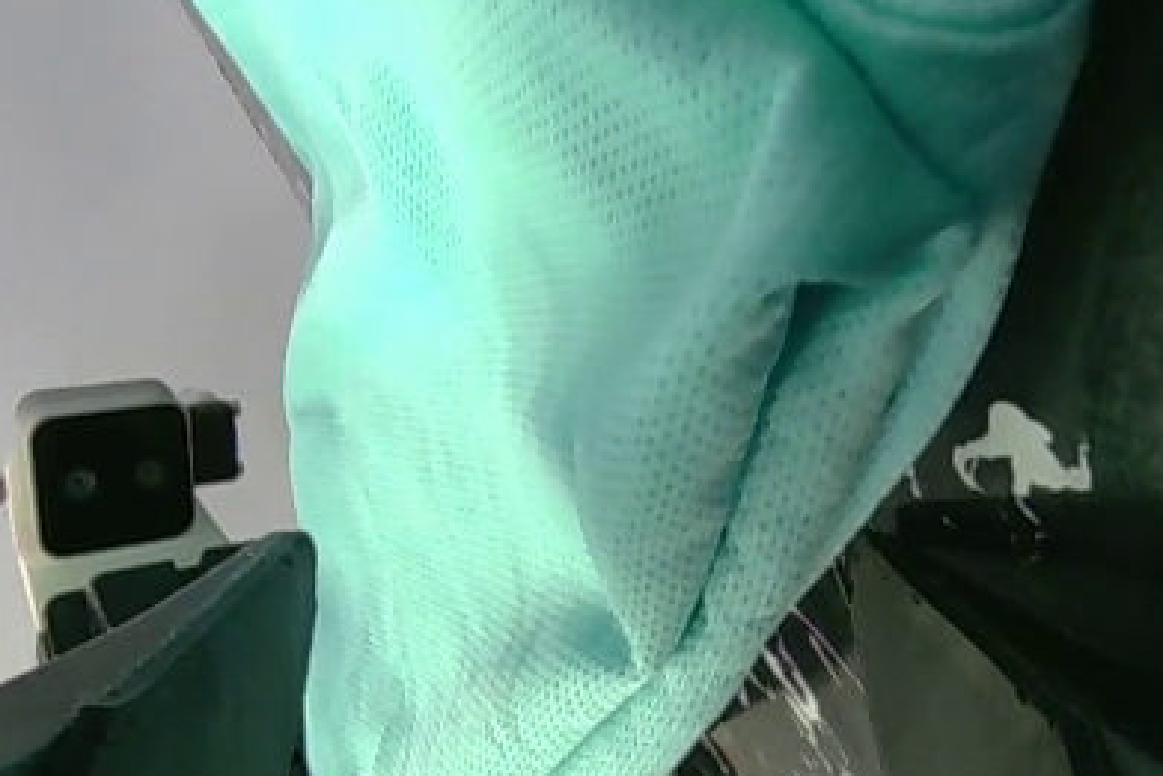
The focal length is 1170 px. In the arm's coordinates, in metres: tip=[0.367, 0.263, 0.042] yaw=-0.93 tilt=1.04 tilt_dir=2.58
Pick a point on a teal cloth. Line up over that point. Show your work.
Teal cloth: pixel (658, 49)
Where the gripper would land: (581, 553)
Gap right in the picture ~ -0.008 m, ignoring height (the point only appears right of the landing spot because of the viewpoint)
Gap up in the picture ~ 0.080 m
Picture right, in the arm's axes = (cos(yaw), sin(yaw)) = (cos(-0.93), sin(-0.93)) = (0.598, -0.802)
Picture up, in the arm's axes = (-sin(yaw), cos(yaw)) = (0.802, 0.598)
Move = gap right * picture right + gap up * picture up = -0.008 * (0.598, -0.802) + 0.080 * (0.802, 0.598) = (0.059, 0.054) m
Target = tip + move = (0.367, 0.263) + (0.059, 0.054) = (0.426, 0.317) m
Length of the move = sqrt(0.059**2 + 0.054**2) = 0.080 m
Lined up to begin with (within 0.02 m)? 0.080 >= 0.02, so no
